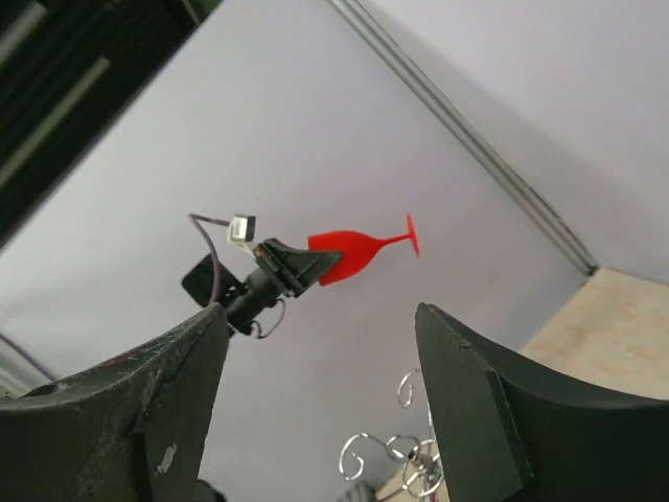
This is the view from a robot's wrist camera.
the point at (136, 54) distance to camera (centimetres): 244
the point at (269, 31) distance to camera (centimetres): 78
the point at (447, 295) distance to camera (centimetres): 91
